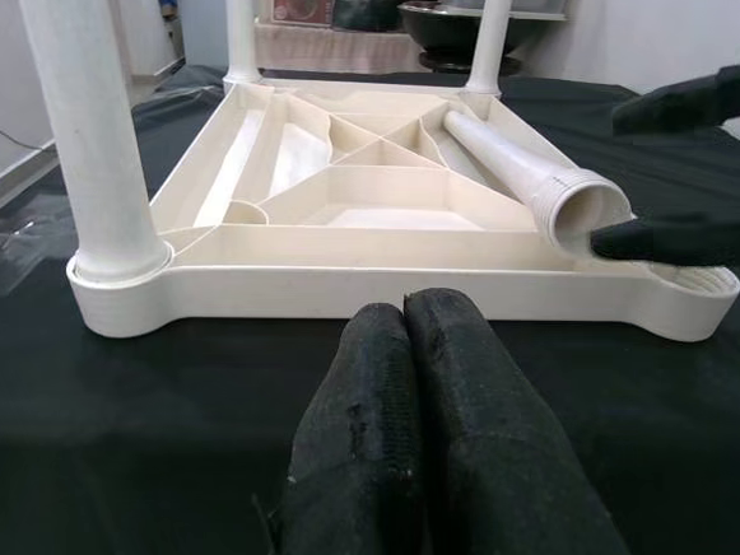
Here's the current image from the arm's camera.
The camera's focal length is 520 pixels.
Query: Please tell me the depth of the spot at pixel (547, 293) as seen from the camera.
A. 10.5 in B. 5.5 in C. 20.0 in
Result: A
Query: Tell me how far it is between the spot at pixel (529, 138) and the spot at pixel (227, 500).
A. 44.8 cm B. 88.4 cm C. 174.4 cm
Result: A
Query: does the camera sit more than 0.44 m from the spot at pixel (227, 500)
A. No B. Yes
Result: A
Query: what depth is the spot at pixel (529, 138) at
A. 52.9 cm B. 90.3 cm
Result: A
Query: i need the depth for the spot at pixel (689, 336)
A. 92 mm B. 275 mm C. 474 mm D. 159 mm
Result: B
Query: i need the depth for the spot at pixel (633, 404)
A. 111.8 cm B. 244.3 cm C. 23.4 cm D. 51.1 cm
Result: C
